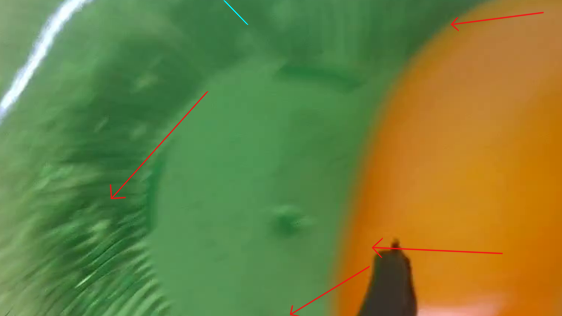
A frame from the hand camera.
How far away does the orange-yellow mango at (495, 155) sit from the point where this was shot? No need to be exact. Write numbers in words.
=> Seven inches
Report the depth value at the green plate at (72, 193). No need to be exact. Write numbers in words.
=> Ten inches
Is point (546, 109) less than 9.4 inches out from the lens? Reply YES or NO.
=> YES
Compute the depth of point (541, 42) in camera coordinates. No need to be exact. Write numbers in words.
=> Seven inches
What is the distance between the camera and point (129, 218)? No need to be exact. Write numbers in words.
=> Ten inches
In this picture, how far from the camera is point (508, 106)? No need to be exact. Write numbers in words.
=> Seven inches
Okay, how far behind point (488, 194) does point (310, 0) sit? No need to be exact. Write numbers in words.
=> Two inches
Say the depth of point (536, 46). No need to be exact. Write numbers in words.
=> Seven inches
